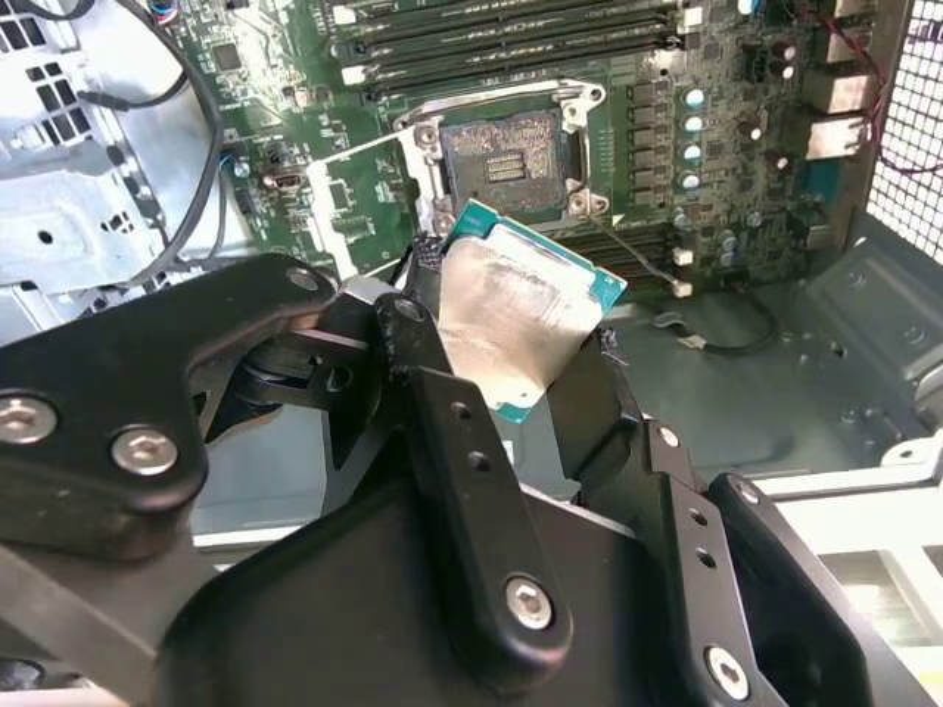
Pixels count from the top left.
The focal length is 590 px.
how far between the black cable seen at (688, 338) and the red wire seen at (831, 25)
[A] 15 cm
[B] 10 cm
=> A
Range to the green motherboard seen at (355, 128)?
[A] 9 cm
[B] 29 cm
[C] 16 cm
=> B
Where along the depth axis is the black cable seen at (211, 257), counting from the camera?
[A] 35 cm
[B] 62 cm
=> A
